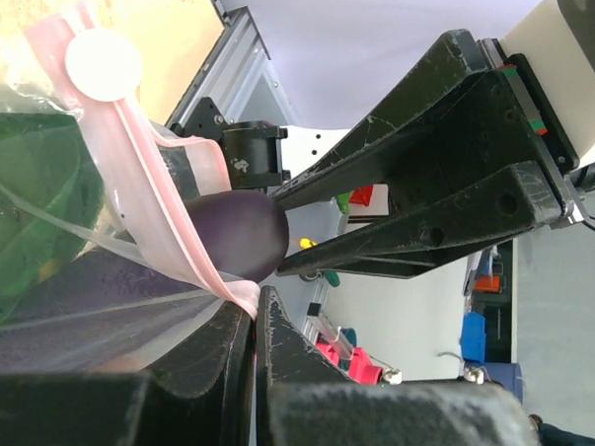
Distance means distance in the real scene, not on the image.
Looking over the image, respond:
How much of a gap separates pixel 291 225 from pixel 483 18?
1.505 ft

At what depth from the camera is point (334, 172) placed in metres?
0.201

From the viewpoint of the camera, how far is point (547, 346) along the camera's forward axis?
2.412m

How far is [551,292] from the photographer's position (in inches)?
101.50

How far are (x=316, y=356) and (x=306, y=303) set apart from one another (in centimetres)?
82.4

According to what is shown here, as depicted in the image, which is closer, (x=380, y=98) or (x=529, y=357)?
(x=380, y=98)

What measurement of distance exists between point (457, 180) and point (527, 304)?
9.066 feet

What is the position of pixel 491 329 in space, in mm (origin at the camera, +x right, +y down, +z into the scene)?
(1149, 628, 2566)

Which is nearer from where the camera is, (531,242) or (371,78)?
(371,78)

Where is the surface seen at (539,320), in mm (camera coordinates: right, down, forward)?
(1392, 561, 2505)

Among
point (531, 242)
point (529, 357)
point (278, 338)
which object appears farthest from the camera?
point (531, 242)

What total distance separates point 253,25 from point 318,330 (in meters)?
0.623

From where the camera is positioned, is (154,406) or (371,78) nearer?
(154,406)

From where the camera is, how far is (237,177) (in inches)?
19.08

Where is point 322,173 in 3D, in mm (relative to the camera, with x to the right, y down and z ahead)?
(11, -24, 202)

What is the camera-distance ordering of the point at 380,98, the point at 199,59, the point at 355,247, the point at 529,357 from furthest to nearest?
the point at 529,357 → the point at 380,98 → the point at 199,59 → the point at 355,247

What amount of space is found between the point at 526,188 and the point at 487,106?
40 millimetres

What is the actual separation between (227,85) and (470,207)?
0.544 metres

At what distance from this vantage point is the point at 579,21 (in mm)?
143

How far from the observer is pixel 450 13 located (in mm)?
604

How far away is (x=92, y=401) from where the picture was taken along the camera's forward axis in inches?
1.21

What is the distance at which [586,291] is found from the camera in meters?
2.512

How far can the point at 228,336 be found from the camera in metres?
0.093
